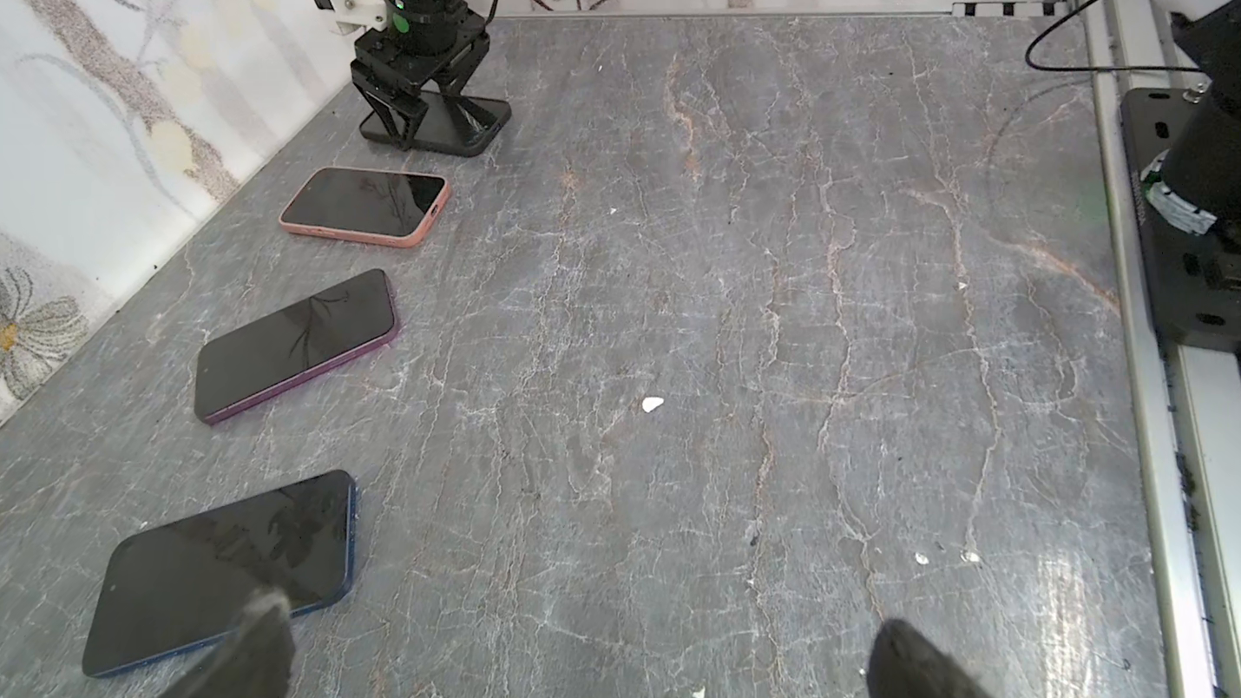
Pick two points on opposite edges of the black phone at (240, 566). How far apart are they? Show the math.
Physical size ≈ 15.0 cm
Endpoints: (93, 614), (353, 530)
Size in pixels = √((353 - 93)² + (614 - 530)²) = 273 px
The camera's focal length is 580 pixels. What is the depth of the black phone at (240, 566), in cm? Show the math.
Depth = focal length × physical size / size in pixels = 580 × 15.0 / 273 = 31.9 cm
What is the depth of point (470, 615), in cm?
28.9
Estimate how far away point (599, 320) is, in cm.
38.5
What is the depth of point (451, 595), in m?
0.296
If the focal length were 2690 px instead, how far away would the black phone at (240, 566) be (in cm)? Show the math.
Depth = focal length × physical size / size in pixels = 2690 × 15.0 / 273 = 147.8 cm
